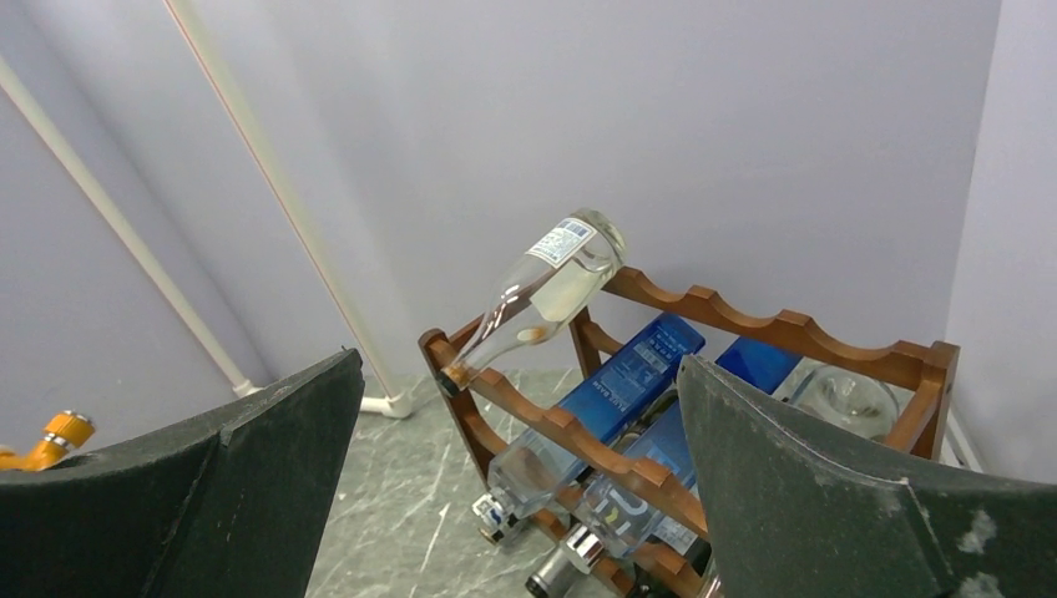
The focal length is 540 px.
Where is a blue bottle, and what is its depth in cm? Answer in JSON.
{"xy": [618, 517], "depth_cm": 44.6}
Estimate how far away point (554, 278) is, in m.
0.573
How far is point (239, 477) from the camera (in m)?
0.090
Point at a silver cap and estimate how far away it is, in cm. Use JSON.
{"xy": [581, 545], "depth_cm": 43.3}
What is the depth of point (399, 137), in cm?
76.1
